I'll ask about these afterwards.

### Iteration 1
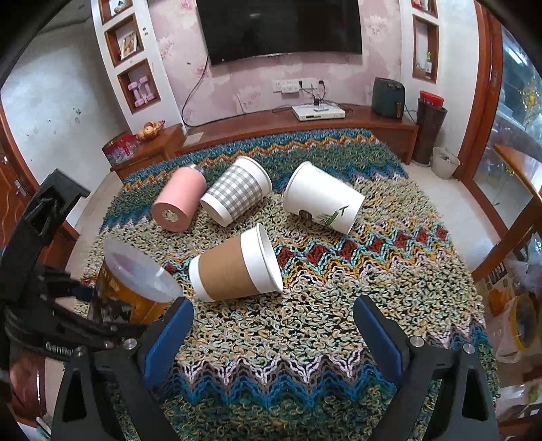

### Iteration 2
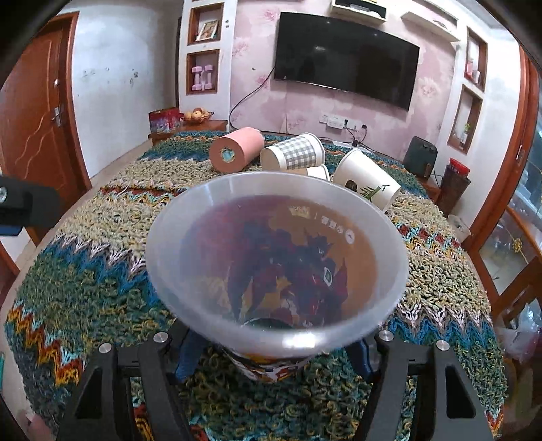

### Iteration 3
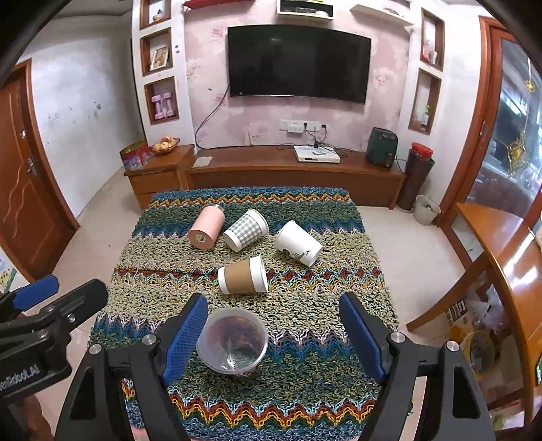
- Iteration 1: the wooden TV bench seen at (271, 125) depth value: 118.5 cm
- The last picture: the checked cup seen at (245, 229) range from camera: 44.5 cm
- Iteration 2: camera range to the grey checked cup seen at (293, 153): 28.8 cm
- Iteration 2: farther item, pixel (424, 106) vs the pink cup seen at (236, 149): pixel (424, 106)
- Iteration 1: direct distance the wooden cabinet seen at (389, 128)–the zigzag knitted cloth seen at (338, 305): 144.3 cm
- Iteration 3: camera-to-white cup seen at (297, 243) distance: 41.7 cm
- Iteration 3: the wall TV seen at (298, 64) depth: 112.9 cm
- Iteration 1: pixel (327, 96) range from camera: 130.3 cm
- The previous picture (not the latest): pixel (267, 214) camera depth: 11.0 cm
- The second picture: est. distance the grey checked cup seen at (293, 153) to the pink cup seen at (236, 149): 8.7 cm
